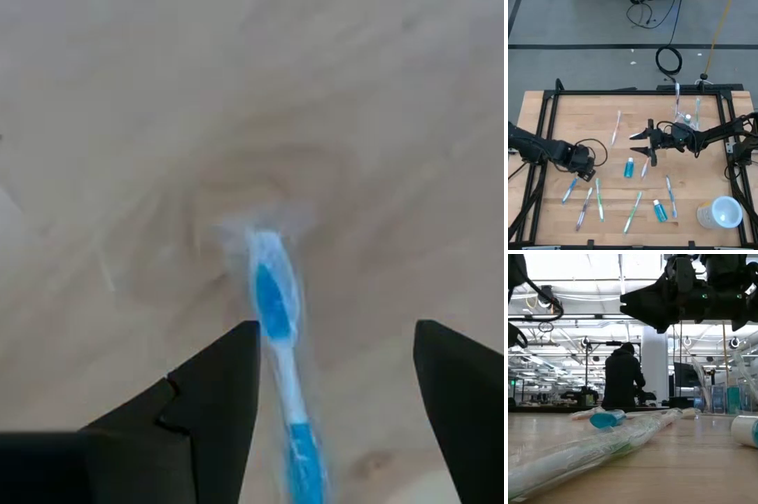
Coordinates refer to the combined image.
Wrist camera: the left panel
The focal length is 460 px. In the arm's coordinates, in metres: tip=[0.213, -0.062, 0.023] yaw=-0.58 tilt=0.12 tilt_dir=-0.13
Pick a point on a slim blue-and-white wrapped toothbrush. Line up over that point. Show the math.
Slim blue-and-white wrapped toothbrush: pixel (279, 336)
Going straight down, the gripper lands at: (311, 280)
Gap right in the image: about -0.011 m
Gap up in the image: about -0.019 m
Image right, in the arm's axes = (cos(yaw), sin(yaw)) = (cos(-0.58), sin(-0.58)) = (0.836, -0.548)
Image up, in the arm's axes = (-sin(yaw), cos(yaw)) = (0.548, 0.836)
Move = gap right * image right + gap up * image up = -0.011 * (0.836, -0.548) + (-0.019) * (0.548, 0.836) = (-0.020, -0.010) m
New position = tip + move = (0.213, -0.062) + (-0.020, -0.010) = (0.193, -0.072) m
Length of the move = sqrt((-0.020)^2 + (-0.010)^2) = 0.022 m
Lined up before moving (within 0.02 m)? 0.022 >= 0.02, so no
